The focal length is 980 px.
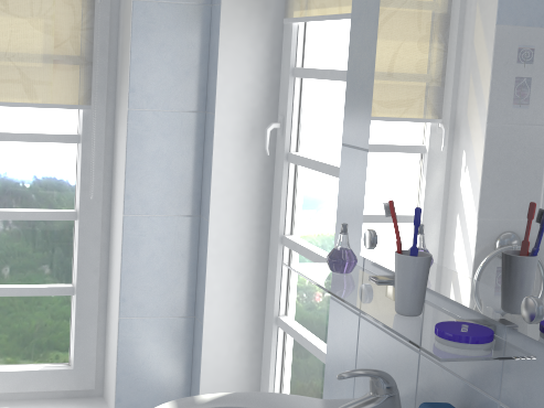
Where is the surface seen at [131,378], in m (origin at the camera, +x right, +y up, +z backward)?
(-0.45, -0.56, -3.14)

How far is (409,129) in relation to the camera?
180cm

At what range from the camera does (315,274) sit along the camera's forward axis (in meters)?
1.85

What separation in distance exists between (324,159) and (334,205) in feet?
0.48

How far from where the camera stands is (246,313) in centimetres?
313

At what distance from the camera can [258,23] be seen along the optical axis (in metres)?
2.99

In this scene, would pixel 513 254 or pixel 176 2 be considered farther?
pixel 176 2

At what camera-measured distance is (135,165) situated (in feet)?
9.95

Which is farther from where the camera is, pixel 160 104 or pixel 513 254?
pixel 160 104

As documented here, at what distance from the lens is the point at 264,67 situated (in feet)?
9.92

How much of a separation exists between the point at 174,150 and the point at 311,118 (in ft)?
1.63

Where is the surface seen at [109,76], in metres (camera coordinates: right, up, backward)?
(-0.53, 0.42, -3.17)

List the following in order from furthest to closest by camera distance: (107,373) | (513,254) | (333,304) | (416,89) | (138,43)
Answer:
(107,373) > (138,43) > (333,304) > (416,89) > (513,254)

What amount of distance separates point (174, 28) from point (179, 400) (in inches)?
57.8

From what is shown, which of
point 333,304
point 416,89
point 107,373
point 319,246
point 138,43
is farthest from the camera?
point 107,373

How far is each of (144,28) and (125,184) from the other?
487mm

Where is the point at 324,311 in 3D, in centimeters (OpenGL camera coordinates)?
(14, -29, -271)

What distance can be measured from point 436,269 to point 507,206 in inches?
9.2

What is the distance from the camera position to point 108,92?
3178 mm

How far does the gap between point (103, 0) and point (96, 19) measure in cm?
6

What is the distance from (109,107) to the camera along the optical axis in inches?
126

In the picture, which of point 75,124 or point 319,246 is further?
point 75,124

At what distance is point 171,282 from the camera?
3.13 m
